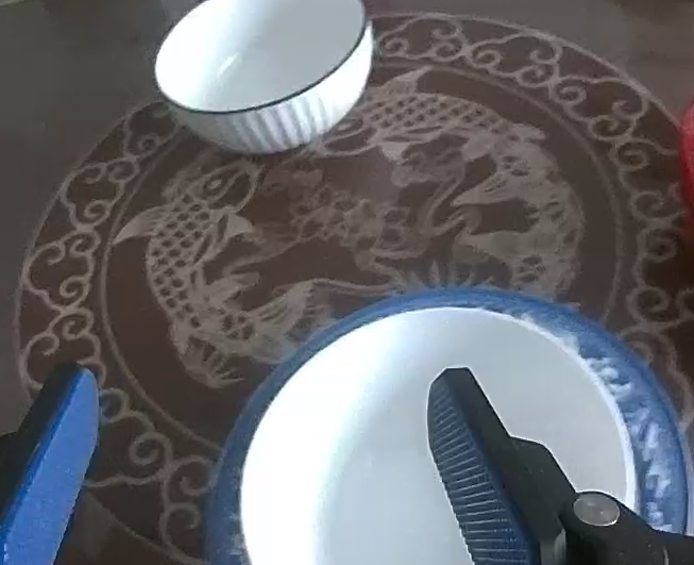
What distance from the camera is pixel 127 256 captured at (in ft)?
1.094

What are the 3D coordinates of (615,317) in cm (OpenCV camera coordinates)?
(11.5, 1.7, 26.3)

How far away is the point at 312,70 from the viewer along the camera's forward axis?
340 millimetres

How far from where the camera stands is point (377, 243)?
308 mm

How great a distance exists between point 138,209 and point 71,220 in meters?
0.045

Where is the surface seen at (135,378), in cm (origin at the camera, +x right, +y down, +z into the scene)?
(-9.7, 4.6, 29.2)

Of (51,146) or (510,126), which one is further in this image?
(51,146)

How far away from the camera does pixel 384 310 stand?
0.232 m

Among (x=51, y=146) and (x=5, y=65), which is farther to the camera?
(x=5, y=65)

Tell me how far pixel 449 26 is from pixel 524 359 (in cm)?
25.4

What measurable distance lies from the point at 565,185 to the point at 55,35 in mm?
420

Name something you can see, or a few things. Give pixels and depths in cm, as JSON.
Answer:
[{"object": "white plate", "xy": [371, 515], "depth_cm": 21.6}, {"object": "blue-patterned plate", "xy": [658, 462], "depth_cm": 18.8}]

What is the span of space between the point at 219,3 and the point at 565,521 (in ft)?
1.110

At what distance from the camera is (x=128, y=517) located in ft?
0.842

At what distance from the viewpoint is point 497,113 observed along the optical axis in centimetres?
33.6

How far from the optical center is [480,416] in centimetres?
10.5

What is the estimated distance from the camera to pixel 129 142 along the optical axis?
1.252 ft

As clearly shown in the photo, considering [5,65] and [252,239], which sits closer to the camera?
[252,239]
